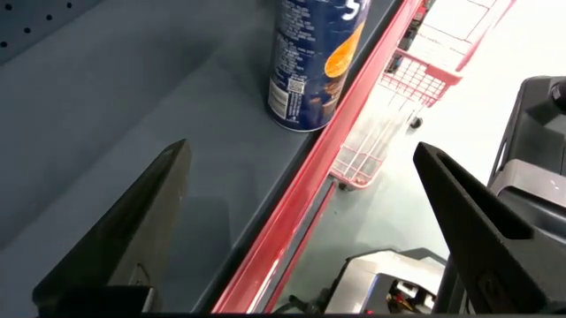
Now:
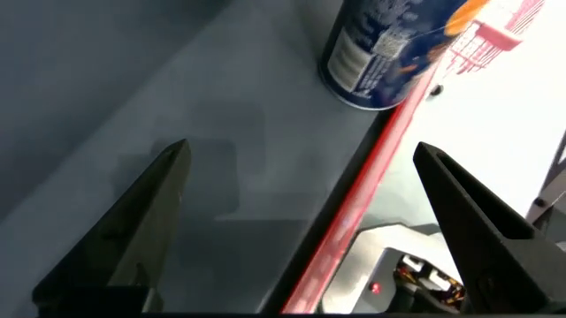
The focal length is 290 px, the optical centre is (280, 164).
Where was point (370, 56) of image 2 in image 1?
[287, 93]
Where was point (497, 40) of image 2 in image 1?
[444, 77]
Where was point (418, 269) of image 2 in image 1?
[413, 296]
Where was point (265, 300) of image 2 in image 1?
[220, 265]
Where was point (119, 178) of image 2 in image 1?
[119, 186]
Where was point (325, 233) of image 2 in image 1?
[266, 218]
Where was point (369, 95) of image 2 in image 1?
[297, 121]
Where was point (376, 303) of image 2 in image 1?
out of view
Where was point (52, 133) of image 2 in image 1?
[73, 158]
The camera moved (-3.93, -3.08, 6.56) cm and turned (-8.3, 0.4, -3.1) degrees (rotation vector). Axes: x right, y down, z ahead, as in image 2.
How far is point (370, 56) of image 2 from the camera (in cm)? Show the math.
Match in image 1: (287, 93)
Lens distortion: small
Corrected for the turn = (287, 93) rotated by (8.3, -0.4, 3.1) degrees = (290, 47)
Disparity in x = 290 - 370 = -80 px
Pixels from centre = 290 - 280 = 10 px
Depth = (focal length * move right - pixels from centre * move ahead) / disparity = (290 * (-3.93) - 10 * 6.56) / (-80) = (-1139.7 - 65.6) / (-80) = -1205.3 / (-80) = 15.1 cm
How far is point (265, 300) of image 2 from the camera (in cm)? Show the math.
Match in image 1: (220, 265)
Lens distortion: small
Corrected for the turn = (220, 265) rotated by (8.3, -0.4, 3.1) degrees = (216, 217)
Disparity in y = 217 - 300 = -83 px
Pixels from centre = 217 - 164 = 53 px
Depth = (focal length * move down - pixels from centre * move ahead) / disparity = (290 * (-3.08) - 53 * 6.56) / (-83) = (-893.2 - 347.68) / (-83) = -1240.88 / (-83) = 15.0 cm
